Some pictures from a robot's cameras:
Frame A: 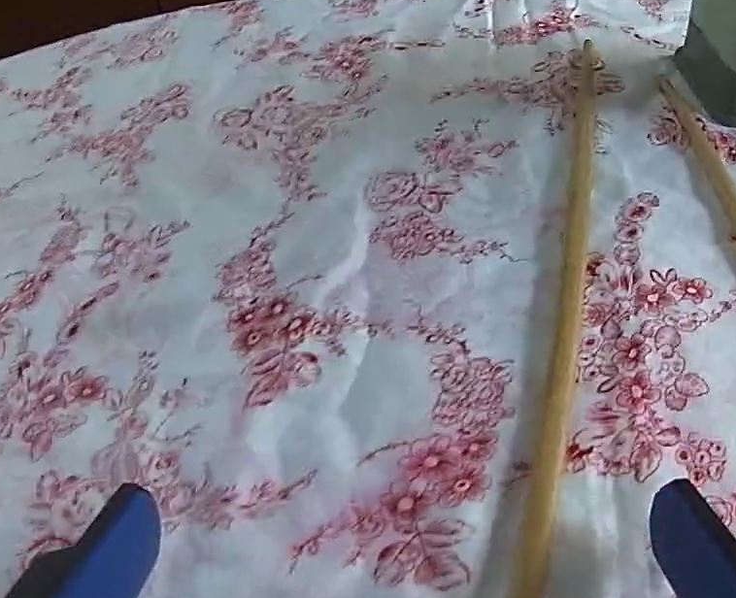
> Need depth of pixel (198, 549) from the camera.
122mm
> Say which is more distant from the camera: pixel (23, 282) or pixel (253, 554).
pixel (23, 282)
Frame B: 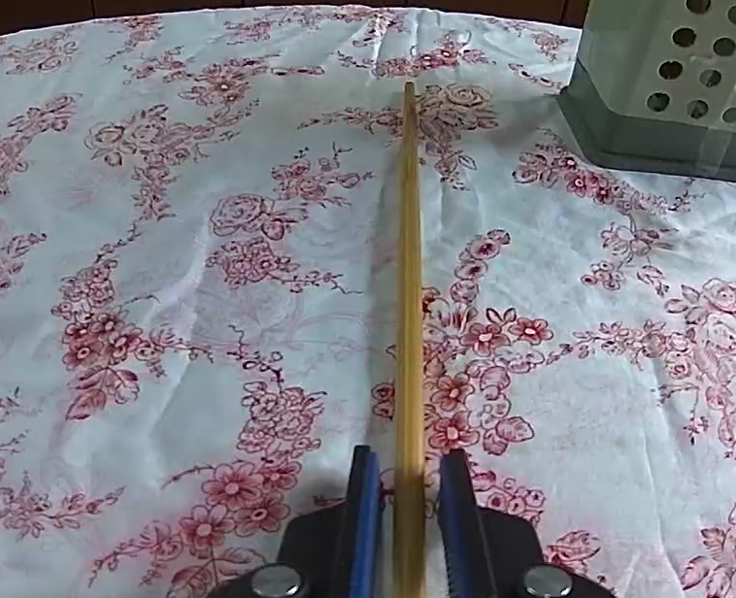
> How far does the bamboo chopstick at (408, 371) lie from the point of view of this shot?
146mm
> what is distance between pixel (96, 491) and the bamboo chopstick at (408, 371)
81mm
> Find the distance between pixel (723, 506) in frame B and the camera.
124mm
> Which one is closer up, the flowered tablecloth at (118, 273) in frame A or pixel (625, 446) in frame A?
pixel (625, 446) in frame A
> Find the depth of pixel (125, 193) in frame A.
205mm
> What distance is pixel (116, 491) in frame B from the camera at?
123mm
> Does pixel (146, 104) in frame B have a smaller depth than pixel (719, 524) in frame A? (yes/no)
no
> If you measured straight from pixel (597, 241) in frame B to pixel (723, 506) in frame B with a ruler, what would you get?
95mm
